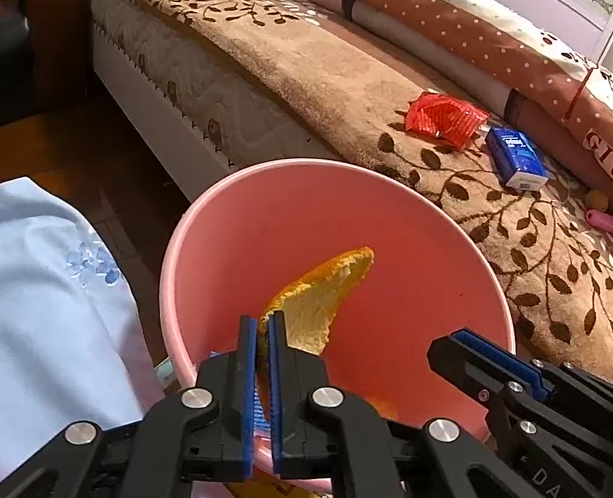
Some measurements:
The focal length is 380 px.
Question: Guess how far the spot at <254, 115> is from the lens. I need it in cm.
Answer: 48.5cm

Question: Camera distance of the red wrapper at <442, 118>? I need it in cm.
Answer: 36.9cm

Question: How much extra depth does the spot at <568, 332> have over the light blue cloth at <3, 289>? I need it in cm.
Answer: 11.6cm

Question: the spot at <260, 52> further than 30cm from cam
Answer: yep

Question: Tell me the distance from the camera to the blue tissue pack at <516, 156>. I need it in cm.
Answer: 34.9cm

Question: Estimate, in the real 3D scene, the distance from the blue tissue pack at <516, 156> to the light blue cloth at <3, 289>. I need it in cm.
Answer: 45.8cm

